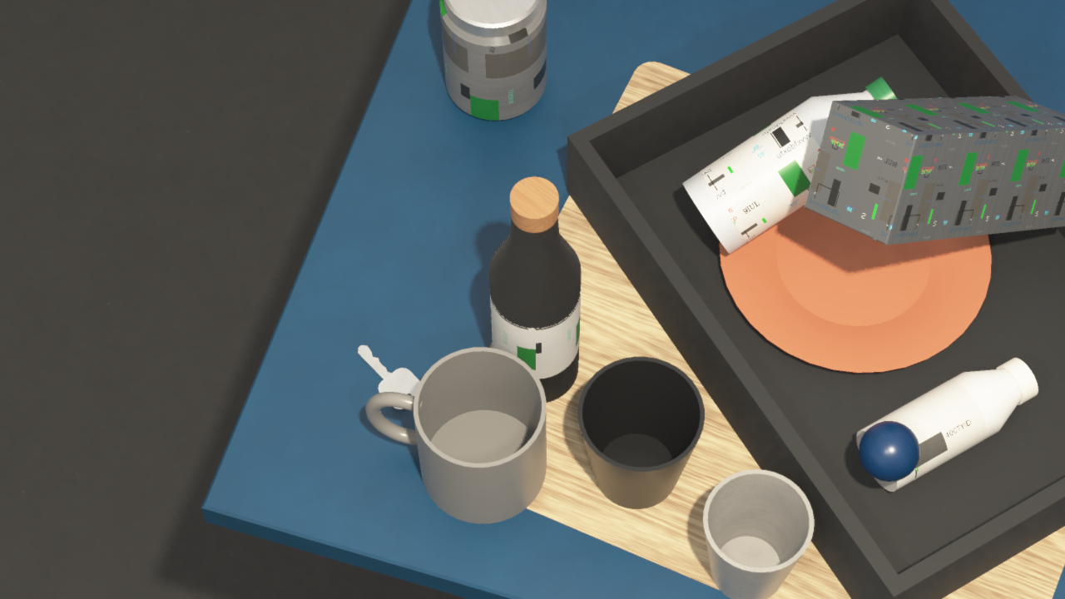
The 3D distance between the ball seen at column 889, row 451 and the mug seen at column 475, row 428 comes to 0.3 m.
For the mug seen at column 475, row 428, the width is 0.1 m.
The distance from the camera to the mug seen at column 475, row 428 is 1.5 m.
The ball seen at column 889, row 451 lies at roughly 1.4 m from the camera.
